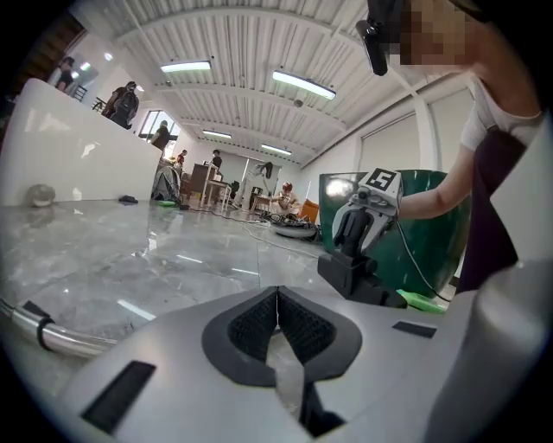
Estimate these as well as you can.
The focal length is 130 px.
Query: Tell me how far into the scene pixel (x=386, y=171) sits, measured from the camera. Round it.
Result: Around 24 centimeters
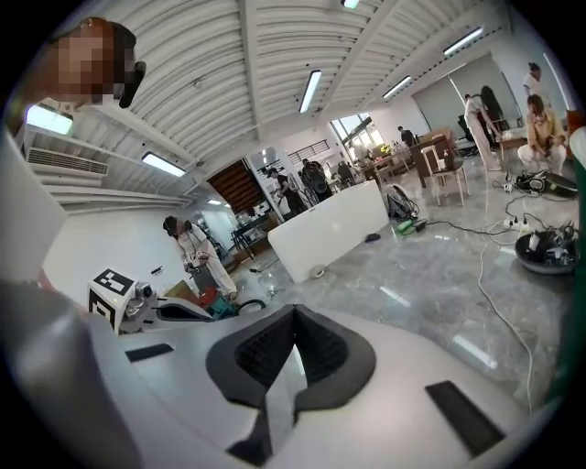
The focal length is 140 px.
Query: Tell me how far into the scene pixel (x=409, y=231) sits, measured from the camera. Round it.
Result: Around 118 centimeters
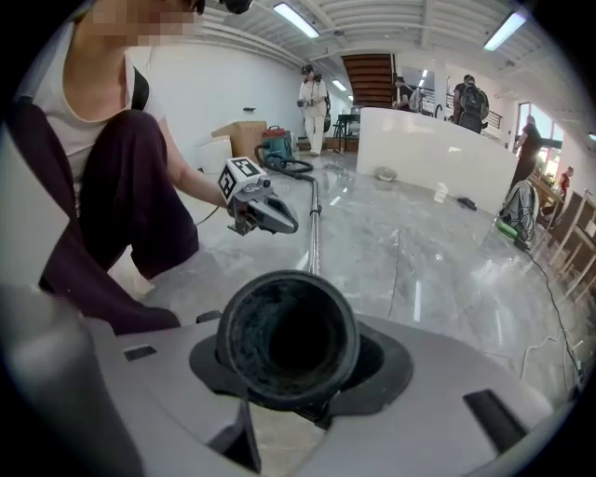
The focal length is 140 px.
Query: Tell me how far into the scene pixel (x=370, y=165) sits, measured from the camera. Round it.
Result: Around 106 centimeters
